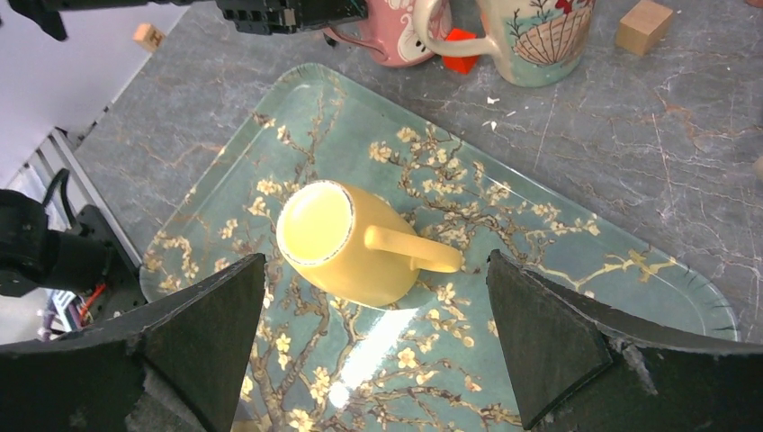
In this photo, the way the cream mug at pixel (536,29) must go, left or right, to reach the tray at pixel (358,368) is left.
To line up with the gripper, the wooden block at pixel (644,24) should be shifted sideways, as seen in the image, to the left.
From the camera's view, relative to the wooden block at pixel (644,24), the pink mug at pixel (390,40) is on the left.
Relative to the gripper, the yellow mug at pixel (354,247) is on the left.
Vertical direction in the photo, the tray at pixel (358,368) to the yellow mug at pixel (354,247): up.
